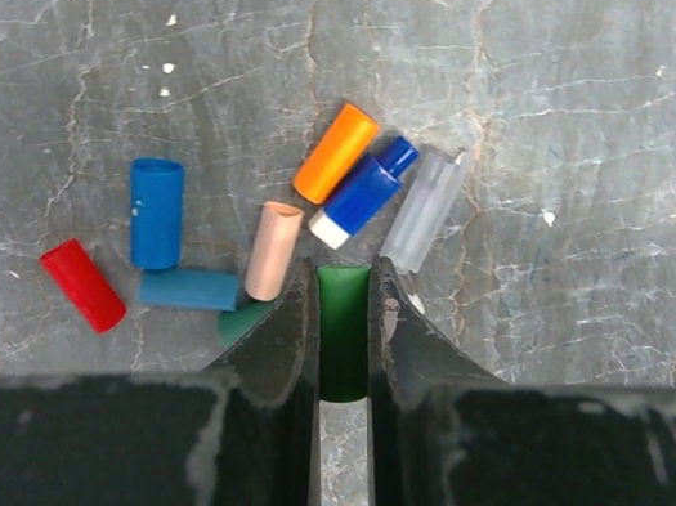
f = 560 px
### The blue cap near (x=155, y=171) right of the gripper? Yes or no?
no

### Where along the depth axis is the blue cap near (x=155, y=171), counting from the camera, in m? Tell me briefly.
Seen from the camera, the blue cap near (x=155, y=171) lies at a depth of 0.160 m.

